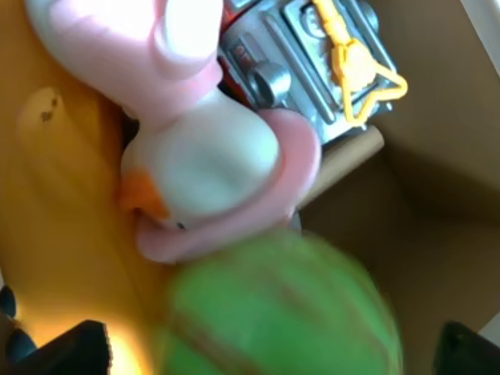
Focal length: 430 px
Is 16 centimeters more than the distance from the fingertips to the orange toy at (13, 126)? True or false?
True
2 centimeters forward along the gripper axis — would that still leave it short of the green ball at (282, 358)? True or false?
False
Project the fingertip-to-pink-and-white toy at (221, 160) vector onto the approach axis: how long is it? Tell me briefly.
About 4.4 centimeters along the axis.
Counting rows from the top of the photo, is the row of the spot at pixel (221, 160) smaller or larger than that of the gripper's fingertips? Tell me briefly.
The row number is smaller for the spot at pixel (221, 160).
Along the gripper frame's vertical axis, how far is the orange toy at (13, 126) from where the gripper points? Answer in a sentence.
It's 3.6 centimeters up.
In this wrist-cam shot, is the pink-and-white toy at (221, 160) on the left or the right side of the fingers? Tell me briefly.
Left!
